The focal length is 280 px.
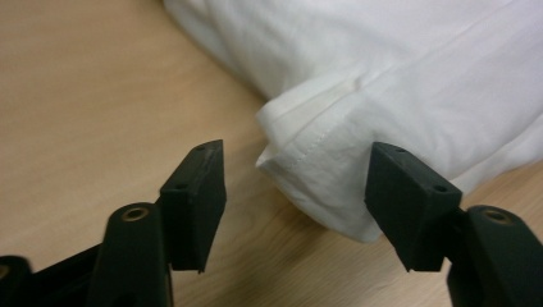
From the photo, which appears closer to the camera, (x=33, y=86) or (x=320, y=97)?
(x=320, y=97)

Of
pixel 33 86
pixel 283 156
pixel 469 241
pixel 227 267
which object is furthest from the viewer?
pixel 33 86

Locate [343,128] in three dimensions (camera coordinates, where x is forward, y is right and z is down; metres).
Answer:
(0.104, 0.027, -0.009)

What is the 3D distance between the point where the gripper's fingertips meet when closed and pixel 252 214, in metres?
0.046

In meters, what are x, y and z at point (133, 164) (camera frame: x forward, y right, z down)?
(0.160, -0.079, 0.006)

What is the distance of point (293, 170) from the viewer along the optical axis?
0.341 ft

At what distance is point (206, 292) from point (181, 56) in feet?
0.545

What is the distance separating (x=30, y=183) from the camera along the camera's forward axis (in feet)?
0.496

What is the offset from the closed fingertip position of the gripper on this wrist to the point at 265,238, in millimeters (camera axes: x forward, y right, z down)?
(27, -13, 35)

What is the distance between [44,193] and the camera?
0.486 feet

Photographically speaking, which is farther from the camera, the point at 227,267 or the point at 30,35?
the point at 30,35

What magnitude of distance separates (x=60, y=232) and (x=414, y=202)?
0.521 feet

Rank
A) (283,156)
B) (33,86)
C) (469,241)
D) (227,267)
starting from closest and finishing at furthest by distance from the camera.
(469,241), (283,156), (227,267), (33,86)

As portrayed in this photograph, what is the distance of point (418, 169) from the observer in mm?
80

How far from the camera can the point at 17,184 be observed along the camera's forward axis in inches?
5.92

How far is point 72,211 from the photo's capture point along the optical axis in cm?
14.3

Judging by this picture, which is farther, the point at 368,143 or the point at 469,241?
the point at 368,143

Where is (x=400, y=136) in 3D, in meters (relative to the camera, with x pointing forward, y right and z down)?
(0.109, 0.051, -0.007)

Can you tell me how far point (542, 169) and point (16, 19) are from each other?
15.68 inches

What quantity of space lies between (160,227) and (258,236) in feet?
0.275

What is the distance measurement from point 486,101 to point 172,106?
0.176 metres

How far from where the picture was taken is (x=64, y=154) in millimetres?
162

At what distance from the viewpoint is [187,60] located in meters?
0.210

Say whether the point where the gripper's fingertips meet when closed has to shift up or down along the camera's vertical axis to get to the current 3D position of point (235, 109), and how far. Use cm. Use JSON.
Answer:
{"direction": "up", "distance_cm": 3.7}

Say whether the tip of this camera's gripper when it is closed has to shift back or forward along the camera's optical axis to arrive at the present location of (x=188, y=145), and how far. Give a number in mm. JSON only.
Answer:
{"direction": "forward", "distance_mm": 54}

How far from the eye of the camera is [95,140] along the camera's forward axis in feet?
0.551

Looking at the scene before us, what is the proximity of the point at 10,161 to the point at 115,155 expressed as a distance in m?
0.058
